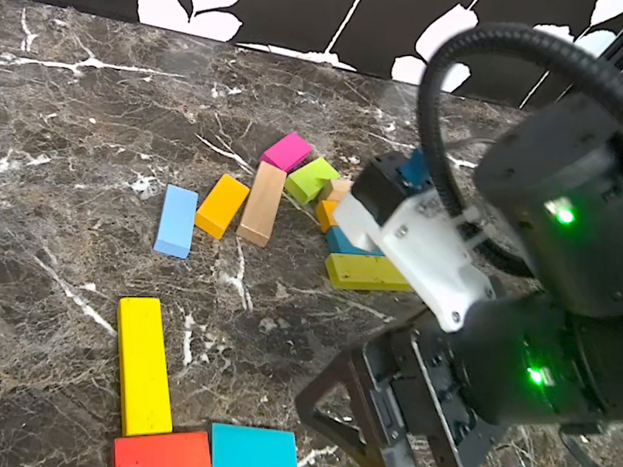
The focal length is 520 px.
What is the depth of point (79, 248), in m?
0.408
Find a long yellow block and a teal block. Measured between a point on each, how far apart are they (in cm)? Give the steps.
Long yellow block: at (141, 320), depth ≈ 37.2 cm
Teal block: at (255, 456), depth ≈ 34.0 cm
Offset across the image ≈ 11.1 cm
Depth offset = 37.2 − 34.0 = 3.2 cm
Total distance = √(offset across the image² + depth offset²) = √(11.1² + 3.2²) = 11.6 cm
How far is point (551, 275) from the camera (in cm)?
19.0
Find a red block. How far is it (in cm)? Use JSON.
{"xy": [162, 465], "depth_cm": 31.7}
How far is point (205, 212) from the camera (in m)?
0.455
